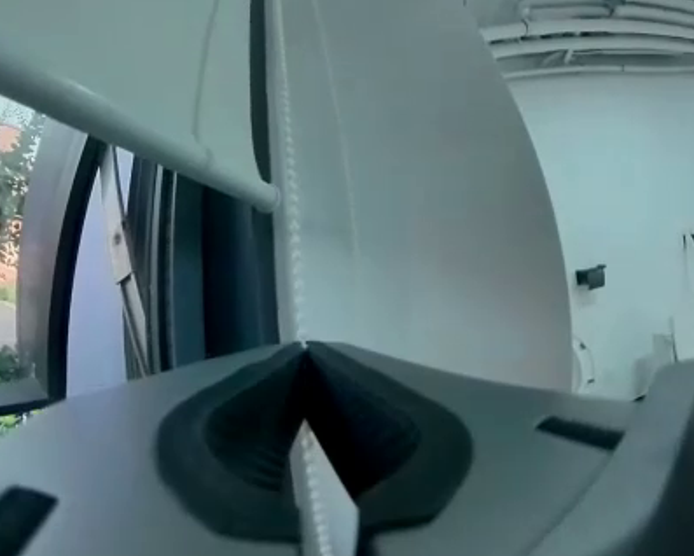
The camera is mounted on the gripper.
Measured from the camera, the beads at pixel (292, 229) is 22.2 cm away.
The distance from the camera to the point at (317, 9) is 21.1 cm.
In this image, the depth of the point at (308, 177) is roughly 21.8 cm.
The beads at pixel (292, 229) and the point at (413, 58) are 20.0 cm apart.
